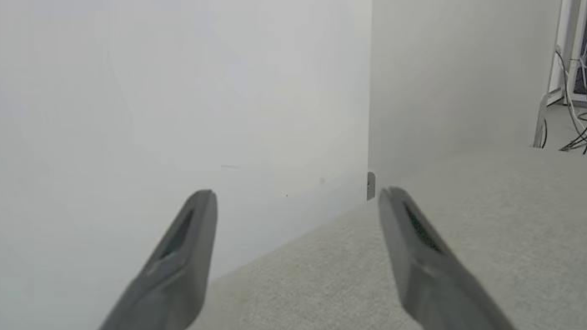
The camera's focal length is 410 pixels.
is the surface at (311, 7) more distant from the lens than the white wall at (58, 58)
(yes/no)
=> yes
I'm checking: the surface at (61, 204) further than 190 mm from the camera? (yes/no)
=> yes
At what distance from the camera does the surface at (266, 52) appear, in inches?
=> 18.3 in
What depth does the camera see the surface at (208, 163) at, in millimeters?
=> 452 mm
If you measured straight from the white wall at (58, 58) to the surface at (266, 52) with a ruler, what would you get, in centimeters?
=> 21.7 cm
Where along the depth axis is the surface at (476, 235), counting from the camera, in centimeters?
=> 32.9 cm
